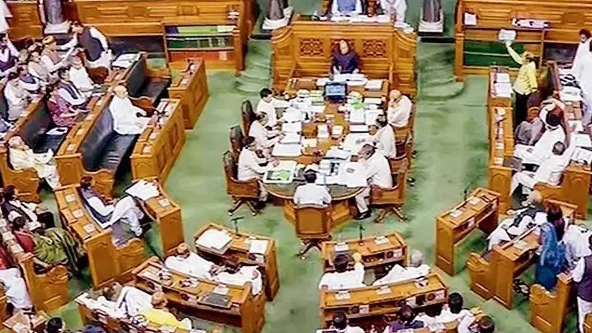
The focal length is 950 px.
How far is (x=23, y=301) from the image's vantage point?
1108 cm

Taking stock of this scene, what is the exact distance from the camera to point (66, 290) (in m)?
11.4

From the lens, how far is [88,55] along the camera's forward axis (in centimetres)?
1593

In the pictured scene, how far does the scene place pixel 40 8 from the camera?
17.2 meters

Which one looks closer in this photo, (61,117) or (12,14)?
(61,117)

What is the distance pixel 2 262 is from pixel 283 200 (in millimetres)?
3616

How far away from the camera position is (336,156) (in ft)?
41.7

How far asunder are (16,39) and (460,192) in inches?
347

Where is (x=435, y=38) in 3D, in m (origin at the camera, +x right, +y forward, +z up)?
(2.49, 16.88, 2.28)

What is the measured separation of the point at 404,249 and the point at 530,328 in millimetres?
1665

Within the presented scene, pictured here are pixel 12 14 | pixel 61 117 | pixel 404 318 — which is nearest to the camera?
pixel 404 318

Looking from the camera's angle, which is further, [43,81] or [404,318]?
[43,81]

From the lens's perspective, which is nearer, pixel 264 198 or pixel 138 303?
pixel 138 303

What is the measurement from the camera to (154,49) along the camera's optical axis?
671 inches

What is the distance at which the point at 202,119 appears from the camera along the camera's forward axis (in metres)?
15.2

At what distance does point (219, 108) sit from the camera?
50.8 feet

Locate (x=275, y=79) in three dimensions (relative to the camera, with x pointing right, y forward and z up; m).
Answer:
(-0.33, 15.42, 1.40)

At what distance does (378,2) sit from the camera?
53.3 ft

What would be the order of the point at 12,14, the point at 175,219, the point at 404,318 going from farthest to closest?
the point at 12,14
the point at 175,219
the point at 404,318

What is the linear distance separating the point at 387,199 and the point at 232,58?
5178 mm

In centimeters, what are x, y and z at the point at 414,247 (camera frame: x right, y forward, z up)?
(151, 1206, -102)

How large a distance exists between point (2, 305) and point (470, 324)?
17.3 feet

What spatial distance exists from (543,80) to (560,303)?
16.9 feet
